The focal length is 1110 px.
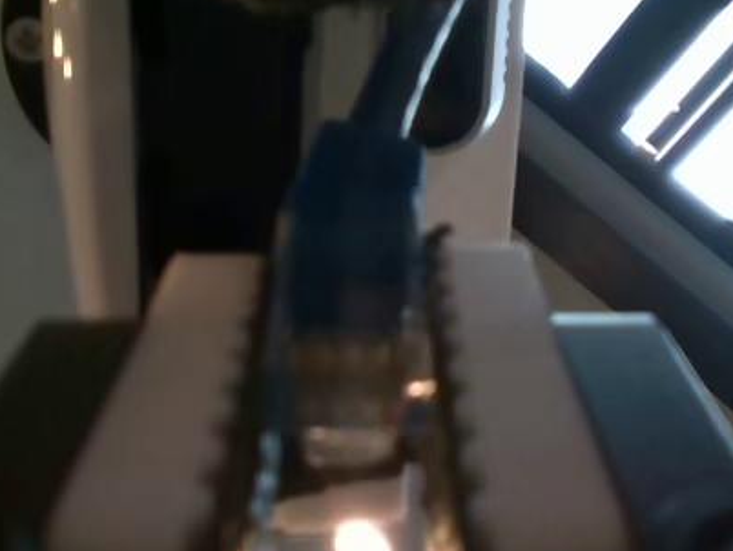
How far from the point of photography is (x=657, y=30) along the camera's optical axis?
105.58 inches

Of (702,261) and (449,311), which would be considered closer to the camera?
(449,311)

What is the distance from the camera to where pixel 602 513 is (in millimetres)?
79

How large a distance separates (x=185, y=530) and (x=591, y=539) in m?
0.028

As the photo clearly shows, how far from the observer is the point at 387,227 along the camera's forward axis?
0.111m

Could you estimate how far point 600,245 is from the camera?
9.090 ft

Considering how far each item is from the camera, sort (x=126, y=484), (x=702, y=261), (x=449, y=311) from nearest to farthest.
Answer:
(x=126, y=484) < (x=449, y=311) < (x=702, y=261)

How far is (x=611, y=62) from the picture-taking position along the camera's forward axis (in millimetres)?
2732

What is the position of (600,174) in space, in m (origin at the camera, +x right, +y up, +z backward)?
(0.590, 0.255, -2.799)

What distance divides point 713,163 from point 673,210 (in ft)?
0.497

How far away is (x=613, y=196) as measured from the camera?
2779mm

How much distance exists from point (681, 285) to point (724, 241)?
0.202 m

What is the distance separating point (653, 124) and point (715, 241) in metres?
0.343

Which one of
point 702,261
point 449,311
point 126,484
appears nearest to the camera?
point 126,484

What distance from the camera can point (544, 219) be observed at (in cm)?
282.2

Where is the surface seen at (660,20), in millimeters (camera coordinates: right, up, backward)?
(704, 607, -2672)

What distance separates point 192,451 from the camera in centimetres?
8.7

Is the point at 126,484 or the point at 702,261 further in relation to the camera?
the point at 702,261

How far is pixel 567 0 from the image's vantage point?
9.140 ft

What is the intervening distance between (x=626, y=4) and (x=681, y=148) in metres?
0.381

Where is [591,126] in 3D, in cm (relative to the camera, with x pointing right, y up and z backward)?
(56.7, 37.4, -280.4)
